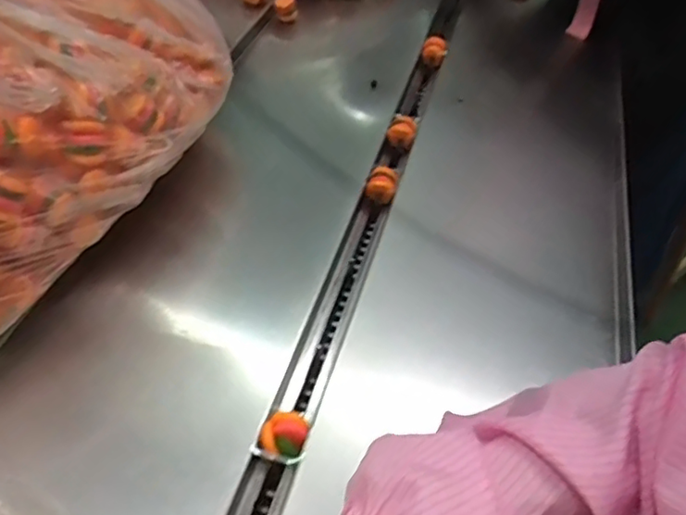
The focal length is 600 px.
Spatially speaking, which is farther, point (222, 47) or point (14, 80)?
point (222, 47)

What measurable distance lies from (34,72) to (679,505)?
474 millimetres

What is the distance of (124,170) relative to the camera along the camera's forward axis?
482mm

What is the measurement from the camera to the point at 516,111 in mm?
956

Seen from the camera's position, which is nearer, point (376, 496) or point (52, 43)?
point (376, 496)

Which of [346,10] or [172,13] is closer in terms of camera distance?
[172,13]

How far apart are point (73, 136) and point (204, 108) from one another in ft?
0.471

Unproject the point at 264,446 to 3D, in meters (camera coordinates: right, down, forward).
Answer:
(-0.056, 0.135, 0.430)

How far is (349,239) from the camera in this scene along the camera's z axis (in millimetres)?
597

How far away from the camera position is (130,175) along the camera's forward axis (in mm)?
494

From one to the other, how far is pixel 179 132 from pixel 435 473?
1.175ft

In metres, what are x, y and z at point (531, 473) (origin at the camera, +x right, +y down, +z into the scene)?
(0.103, 0.118, 0.330)

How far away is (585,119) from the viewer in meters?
0.852

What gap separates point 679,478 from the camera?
0.997ft

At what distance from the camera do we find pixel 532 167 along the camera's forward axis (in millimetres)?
1056

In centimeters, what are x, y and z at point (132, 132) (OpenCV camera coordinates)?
(-16.6, -9.8, 47.5)

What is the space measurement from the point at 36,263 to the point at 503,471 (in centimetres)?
37.3

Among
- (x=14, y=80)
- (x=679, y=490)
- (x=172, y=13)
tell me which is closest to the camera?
(x=679, y=490)

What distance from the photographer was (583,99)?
0.876 meters

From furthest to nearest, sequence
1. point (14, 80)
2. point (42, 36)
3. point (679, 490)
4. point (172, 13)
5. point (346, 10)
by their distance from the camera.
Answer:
point (346, 10) → point (172, 13) → point (42, 36) → point (14, 80) → point (679, 490)

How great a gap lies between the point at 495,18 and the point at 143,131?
689mm

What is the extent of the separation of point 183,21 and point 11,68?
0.668 ft

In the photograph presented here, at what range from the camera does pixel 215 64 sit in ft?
1.952
